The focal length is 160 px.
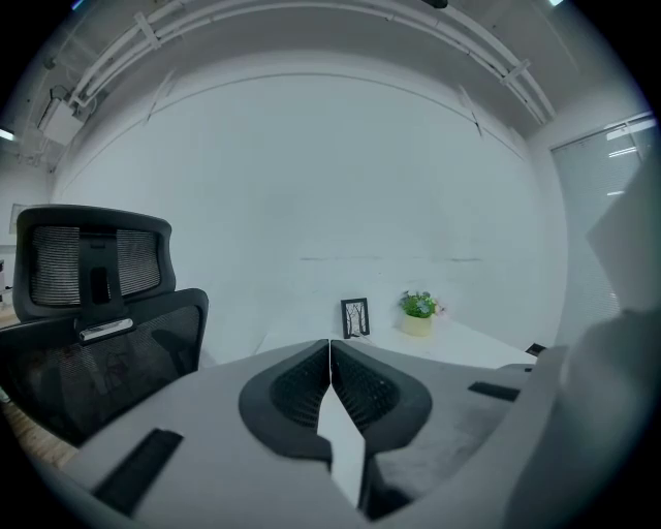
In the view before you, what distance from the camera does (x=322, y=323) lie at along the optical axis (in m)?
0.62

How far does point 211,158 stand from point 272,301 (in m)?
0.74

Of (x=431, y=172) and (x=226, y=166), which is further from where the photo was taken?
(x=431, y=172)

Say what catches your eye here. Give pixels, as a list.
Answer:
- office chair [97, 309]

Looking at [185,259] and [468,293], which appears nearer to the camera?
[185,259]

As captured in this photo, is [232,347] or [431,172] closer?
[232,347]

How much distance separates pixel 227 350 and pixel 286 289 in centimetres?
40.7

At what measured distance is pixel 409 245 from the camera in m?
0.65

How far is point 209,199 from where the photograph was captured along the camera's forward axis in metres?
0.57

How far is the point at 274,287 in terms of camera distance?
0.60 metres

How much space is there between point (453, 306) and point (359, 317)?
537mm

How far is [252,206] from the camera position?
587 millimetres

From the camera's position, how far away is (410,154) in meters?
0.65

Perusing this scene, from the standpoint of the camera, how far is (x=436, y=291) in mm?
667

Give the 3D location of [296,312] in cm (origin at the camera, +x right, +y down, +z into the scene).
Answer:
(-13.1, 19.7, 60.7)

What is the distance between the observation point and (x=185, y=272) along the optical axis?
1.836 feet

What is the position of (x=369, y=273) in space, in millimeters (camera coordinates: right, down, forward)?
(165, 39, 635)

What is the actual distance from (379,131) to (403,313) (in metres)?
0.89
